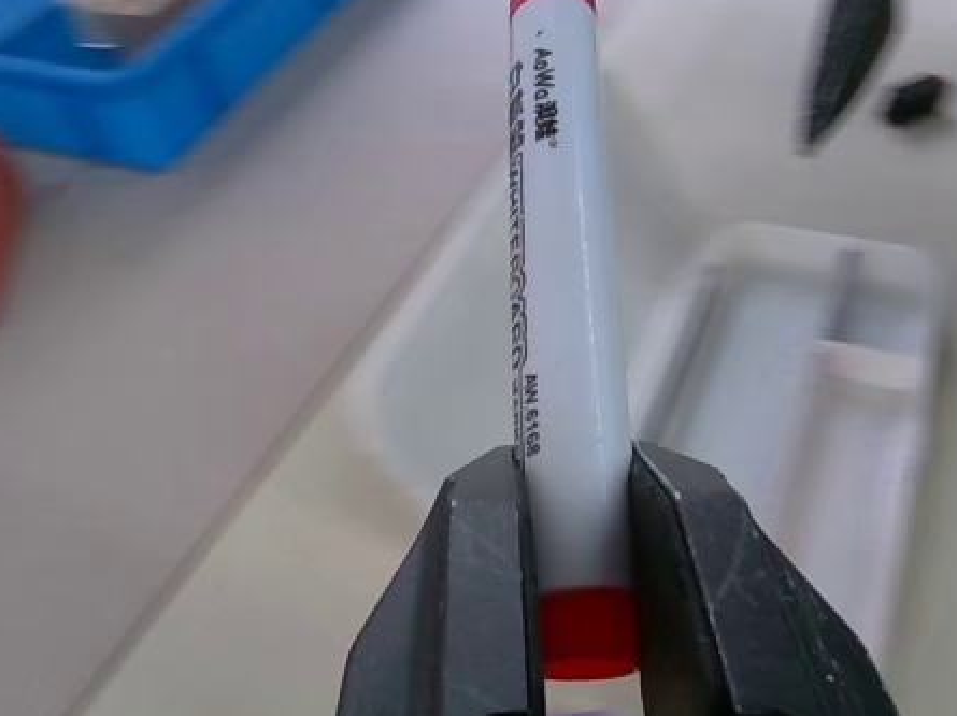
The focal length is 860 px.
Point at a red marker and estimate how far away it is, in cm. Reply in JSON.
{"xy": [573, 435], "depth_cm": 9.4}
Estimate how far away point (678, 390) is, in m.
0.317
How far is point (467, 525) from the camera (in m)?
0.076
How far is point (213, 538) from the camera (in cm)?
30.8
